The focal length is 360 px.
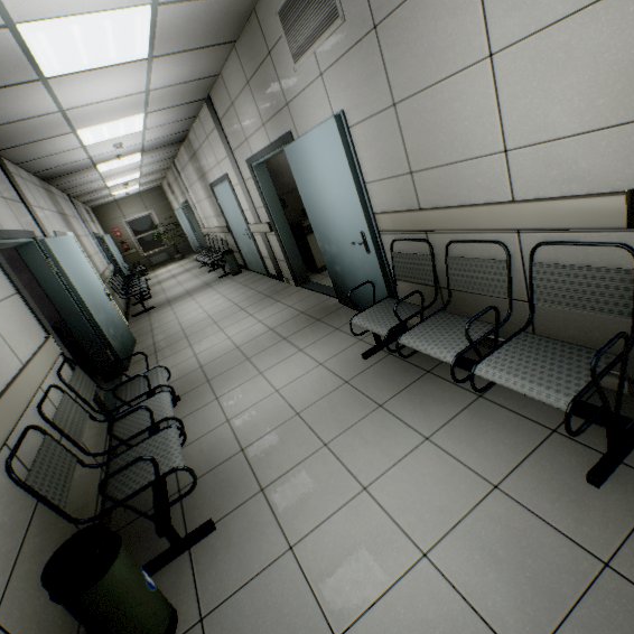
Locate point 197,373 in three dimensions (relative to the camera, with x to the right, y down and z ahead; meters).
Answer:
(-1.44, 0.67, 4.45)

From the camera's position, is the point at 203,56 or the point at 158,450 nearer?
the point at 158,450

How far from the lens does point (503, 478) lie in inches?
73.0

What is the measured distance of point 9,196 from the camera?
14.8 ft

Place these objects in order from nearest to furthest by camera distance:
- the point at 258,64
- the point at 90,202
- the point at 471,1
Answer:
the point at 471,1 < the point at 258,64 < the point at 90,202

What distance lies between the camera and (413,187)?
2.73 metres

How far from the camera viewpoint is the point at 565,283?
1.90 metres

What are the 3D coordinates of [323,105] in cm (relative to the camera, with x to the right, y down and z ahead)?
(6, -195, 323)

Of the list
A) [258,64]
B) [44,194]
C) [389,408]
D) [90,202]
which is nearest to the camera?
[389,408]

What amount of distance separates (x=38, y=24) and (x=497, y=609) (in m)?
4.38

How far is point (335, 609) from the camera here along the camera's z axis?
5.33 ft

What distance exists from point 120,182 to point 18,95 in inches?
333

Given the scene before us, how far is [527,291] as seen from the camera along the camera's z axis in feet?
7.52

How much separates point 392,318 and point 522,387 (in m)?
1.24

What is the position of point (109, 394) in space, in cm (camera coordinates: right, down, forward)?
(-265, 98, 476)

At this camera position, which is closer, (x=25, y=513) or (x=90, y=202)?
(x=25, y=513)

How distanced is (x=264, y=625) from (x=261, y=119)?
4.79 metres

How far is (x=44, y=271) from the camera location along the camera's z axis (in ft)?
15.2

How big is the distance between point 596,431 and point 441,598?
3.90 ft

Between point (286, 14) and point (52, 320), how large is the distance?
509cm

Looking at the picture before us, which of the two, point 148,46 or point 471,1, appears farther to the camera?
point 148,46

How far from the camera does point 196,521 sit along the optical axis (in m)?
2.37

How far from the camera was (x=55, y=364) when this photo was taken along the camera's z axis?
320 cm
